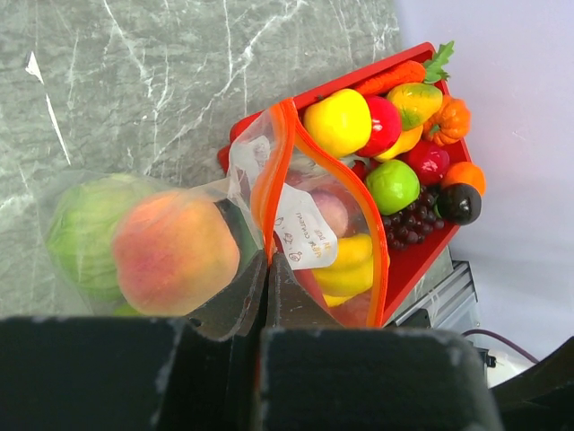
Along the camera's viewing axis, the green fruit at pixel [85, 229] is 244 mm out.
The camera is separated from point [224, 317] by 80 mm.
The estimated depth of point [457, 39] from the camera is 620 mm.
